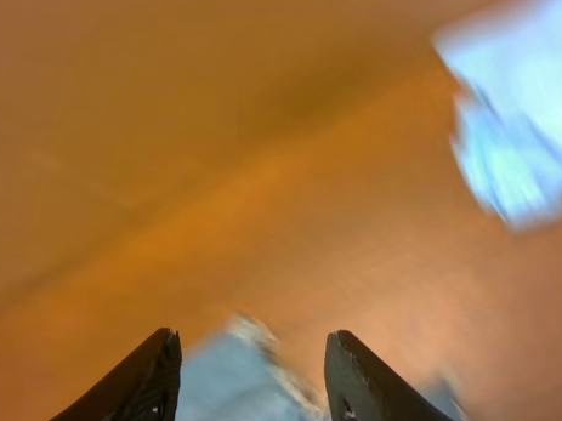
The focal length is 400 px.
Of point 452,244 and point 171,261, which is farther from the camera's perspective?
point 171,261

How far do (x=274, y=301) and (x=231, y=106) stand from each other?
16.7cm

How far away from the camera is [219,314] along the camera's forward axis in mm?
343

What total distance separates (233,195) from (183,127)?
9.2cm

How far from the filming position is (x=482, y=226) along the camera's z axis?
0.964 feet

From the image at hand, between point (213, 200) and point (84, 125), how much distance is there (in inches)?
5.81

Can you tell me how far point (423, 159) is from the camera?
13.12 inches

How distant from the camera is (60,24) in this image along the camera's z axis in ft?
0.75

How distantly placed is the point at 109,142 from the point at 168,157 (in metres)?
0.05

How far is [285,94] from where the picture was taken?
0.34 meters

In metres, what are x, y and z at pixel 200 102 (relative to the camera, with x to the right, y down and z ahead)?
(-0.065, -0.087, 0.313)

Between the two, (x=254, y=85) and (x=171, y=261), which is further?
(x=171, y=261)

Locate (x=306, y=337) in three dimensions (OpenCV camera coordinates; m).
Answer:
(0.019, 0.098, 0.307)

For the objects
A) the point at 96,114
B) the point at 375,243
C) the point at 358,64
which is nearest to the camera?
the point at 96,114

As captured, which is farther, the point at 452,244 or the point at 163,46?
the point at 452,244

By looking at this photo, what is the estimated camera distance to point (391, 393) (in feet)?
0.21

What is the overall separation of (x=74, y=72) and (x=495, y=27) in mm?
345

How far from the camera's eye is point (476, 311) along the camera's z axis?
0.27m

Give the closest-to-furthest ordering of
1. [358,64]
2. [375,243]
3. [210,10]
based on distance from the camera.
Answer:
1. [210,10]
2. [375,243]
3. [358,64]

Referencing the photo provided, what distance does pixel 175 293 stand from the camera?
370mm

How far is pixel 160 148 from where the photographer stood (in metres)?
0.34

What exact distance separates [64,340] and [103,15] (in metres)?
0.33

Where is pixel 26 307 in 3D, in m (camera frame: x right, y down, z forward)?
(-0.300, 0.114, 0.441)
